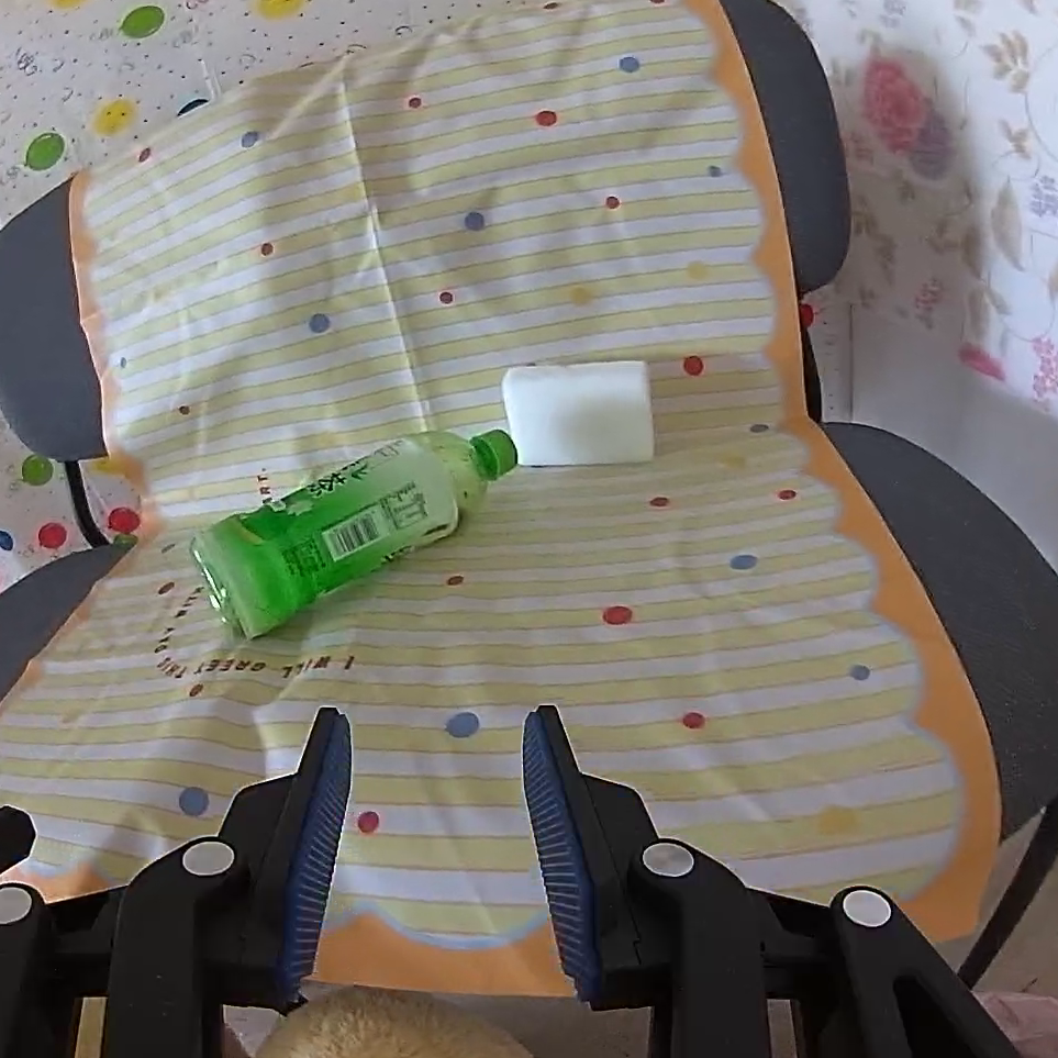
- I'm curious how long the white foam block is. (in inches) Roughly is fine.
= 4
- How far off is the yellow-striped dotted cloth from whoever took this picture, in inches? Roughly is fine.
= 18
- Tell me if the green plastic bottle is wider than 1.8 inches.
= Yep
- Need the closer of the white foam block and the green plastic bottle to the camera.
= green plastic bottle
